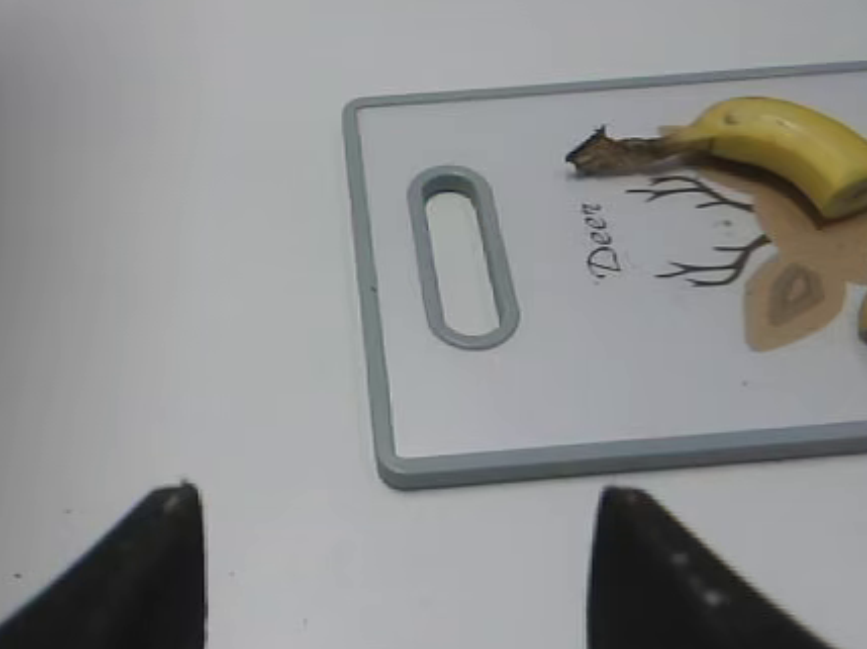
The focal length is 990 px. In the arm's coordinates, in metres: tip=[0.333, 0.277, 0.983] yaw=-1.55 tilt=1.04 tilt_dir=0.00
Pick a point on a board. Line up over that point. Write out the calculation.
Board: at (395, 350)
Spot straight below the gripper: below the picture
Error right in the picture ≈ 0.012 m
Error up in the picture ≈ 0.192 m
Picture right, in the arm's axes = (cos(yaw), sin(yaw)) = (cos(-1.55), sin(-1.55)) = (0.021, -1.000)
Picture up, in the arm's axes = (-sin(yaw), cos(yaw)) = (1.000, 0.021)
Move = error right * picture right + error up * picture up = 0.012 * (0.021, -1.000) + 0.192 * (1.000, 0.021) = (0.192, -0.008) m
Goal = tip + move = (0.333, 0.277) + (0.192, -0.008) = (0.525, 0.269) m
Length of the move = sqrt(0.192^2 + (-0.008)^2) = 0.192 m
Lined up before the move (within 0.02 m)? 0.192 >= 0.02, so no
